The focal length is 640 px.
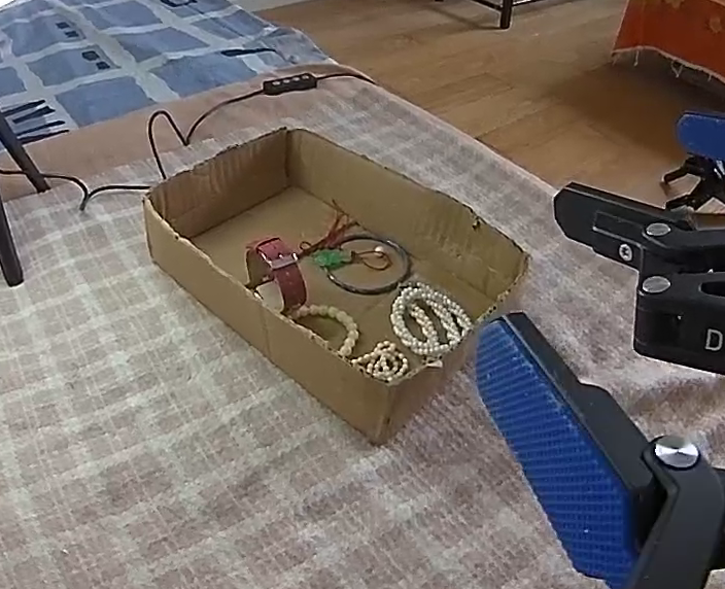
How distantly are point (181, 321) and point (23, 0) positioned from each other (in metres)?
0.959

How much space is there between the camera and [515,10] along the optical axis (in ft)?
6.594

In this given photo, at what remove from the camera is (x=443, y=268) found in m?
0.510

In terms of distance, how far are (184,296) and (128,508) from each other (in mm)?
186

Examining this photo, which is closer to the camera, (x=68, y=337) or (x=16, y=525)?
(x=16, y=525)

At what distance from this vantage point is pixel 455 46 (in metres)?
1.736

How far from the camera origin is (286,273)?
42.8 centimetres

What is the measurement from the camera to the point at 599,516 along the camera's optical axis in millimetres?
86

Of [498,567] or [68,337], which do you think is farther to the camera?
[68,337]

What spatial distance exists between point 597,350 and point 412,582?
0.749ft

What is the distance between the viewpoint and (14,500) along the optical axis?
32.7cm

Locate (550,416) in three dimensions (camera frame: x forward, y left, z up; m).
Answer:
(0.101, -0.031, -0.021)

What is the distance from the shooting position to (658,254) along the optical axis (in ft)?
0.521

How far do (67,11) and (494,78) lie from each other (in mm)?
1079

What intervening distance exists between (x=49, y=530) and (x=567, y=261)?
1.451 ft

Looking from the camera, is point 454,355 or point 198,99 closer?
point 454,355

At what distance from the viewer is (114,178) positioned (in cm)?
57.7

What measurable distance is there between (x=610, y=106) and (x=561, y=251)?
1152 millimetres

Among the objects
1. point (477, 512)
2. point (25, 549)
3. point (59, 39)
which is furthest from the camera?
point (59, 39)

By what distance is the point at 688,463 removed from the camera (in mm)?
83

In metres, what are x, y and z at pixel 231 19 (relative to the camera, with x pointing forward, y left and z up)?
(0.974, 0.212, 0.459)

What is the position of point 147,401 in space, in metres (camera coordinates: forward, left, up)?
(0.400, 0.137, -0.074)

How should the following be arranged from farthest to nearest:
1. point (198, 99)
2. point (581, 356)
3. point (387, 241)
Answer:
point (198, 99)
point (387, 241)
point (581, 356)
